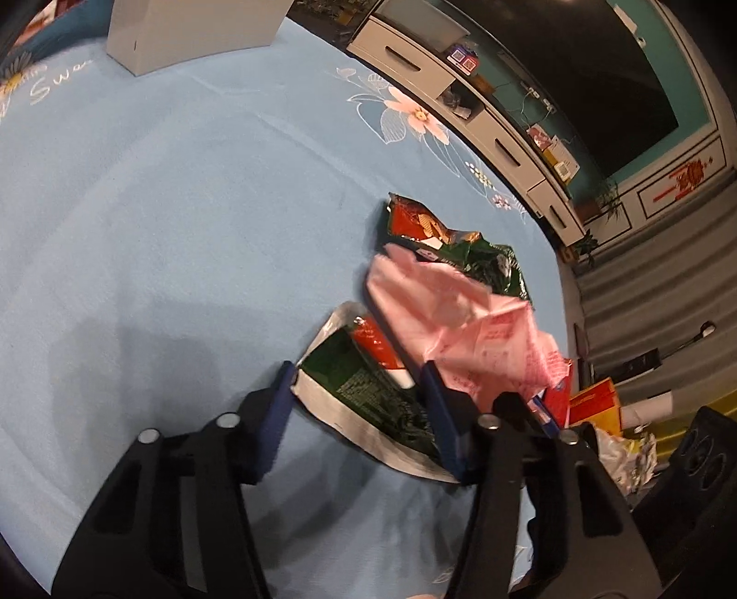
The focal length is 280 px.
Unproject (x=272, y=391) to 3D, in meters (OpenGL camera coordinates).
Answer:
(-0.030, -0.034, -0.093)

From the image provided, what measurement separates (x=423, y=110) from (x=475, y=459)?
0.403 metres

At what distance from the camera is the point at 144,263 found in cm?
10.4

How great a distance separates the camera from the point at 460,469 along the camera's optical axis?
6.4 cm

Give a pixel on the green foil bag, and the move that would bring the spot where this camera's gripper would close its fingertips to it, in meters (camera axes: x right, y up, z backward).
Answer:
[368, 396], offset (0.006, -0.010, 0.010)

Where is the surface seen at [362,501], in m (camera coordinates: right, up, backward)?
(0.003, -0.104, -0.116)

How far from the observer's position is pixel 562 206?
4.910 ft

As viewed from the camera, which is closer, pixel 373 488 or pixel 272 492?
pixel 272 492

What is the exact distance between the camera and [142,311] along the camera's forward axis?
0.097 metres

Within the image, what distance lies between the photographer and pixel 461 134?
4.693ft

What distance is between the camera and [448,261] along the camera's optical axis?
6.46 inches

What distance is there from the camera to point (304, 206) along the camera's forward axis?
0.538 feet

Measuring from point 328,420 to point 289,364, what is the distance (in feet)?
0.103

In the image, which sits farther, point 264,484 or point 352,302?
point 352,302

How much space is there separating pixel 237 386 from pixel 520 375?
0.121 m

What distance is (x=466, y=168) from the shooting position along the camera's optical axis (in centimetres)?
32.4

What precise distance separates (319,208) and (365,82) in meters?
0.250

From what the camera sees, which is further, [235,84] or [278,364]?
[235,84]
